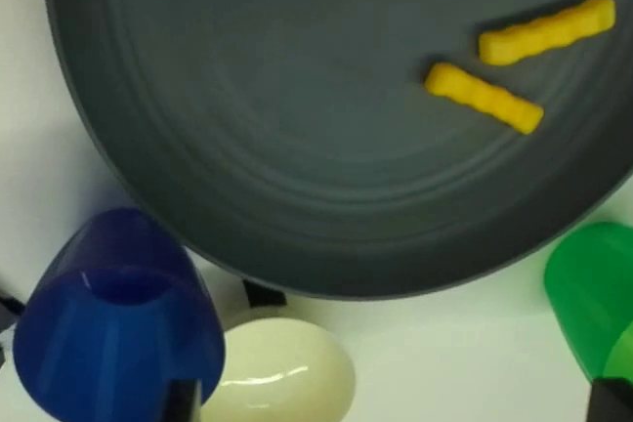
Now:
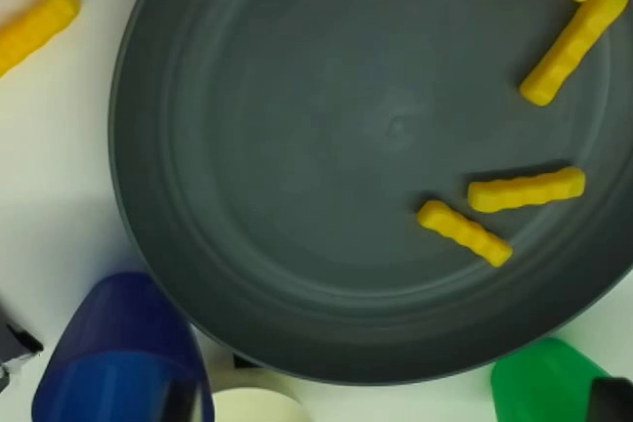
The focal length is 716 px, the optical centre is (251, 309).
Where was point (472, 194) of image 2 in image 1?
[484, 46]
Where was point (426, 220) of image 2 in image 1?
[436, 87]
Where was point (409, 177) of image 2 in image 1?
[410, 41]
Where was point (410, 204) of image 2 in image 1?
[416, 72]
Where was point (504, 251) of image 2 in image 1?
[534, 113]
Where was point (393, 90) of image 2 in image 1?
out of view
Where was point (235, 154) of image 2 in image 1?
[207, 43]
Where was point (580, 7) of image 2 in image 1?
out of view
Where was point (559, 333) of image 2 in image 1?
[613, 212]
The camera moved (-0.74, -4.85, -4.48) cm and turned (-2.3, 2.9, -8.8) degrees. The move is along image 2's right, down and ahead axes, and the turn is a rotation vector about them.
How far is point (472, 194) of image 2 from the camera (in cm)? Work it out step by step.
Same point in image 1: (484, 46)
Lens distortion: small
Corrected for the turn = (484, 46) rotated by (2.3, -2.9, 8.8) degrees = (487, 54)
Parallax in y = 54 - 194 = -140 px
Pixels from centre = 54 - 309 = -255 px
Depth = (focal length · move down - pixels from centre · move ahead) / parallax = (716 · (-4.85) - (-255) · (-4.48)) / (-140) = (-3472.6 - 1142.4) / (-140) = -4615 / (-140) = 33.0 cm
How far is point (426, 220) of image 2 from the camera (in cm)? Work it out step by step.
Same point in image 1: (436, 87)
Lens distortion: small
Corrected for the turn = (436, 87) rotated by (2.3, -2.9, 8.8) degrees = (434, 87)
Parallax in y = 87 - 220 = -133 px
Pixels from centre = 87 - 309 = -222 px
Depth = (focal length · move down - pixels from centre · move ahead) / parallax = (716 · (-4.85) - (-222) · (-4.48)) / (-133) = (-3472.6 - 994.56) / (-133) = -4467.16 / (-133) = 33.6 cm
